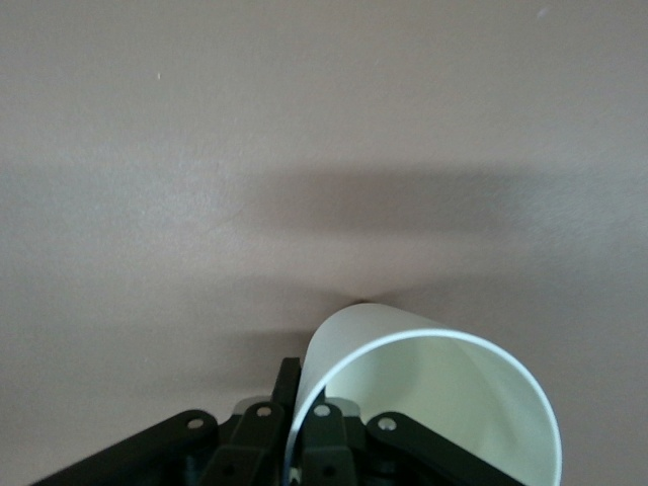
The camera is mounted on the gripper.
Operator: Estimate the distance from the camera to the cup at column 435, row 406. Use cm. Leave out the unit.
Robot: 17.9
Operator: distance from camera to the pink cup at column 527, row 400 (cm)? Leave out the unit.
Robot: Pink cup not found
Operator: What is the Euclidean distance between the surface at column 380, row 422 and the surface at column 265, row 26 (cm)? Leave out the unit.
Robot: 16.5
